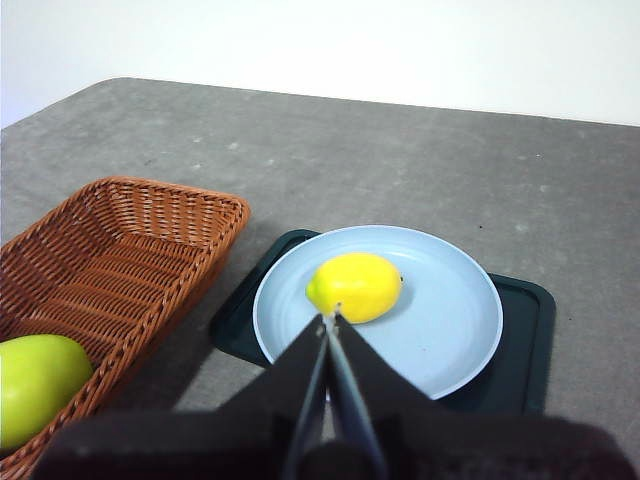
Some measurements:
Q1. what depth is the green apple at (35,386) at
Reply in plain English.
A1. Looks like 28.1 centimeters.

Q2. Depth of the point at (12,295) from the viewer? Reply in plain English.
A2. That's 40.3 centimeters.

Q3. Which is the far one, the black tray at (525,349) or the point at (128,233)? Reply in plain English.
A3. The point at (128,233) is the farther one.

Q4. Camera distance of the point at (376,201)? Reply in plain English.
A4. Estimated at 52.7 centimeters.

Q5. Depth-wise, the lemon at (356,287) or the wicker basket at (110,251): which comes first? Reply in plain English.
A5. That's the lemon.

Q6. Measured from the camera, is the point at (118,272) farther than the blue plate at (451,319)?
A6. Yes.

Q7. How far off is the point at (25,449) from whoever took this picture? Reply in plain English.
A7. 25.6 centimeters.

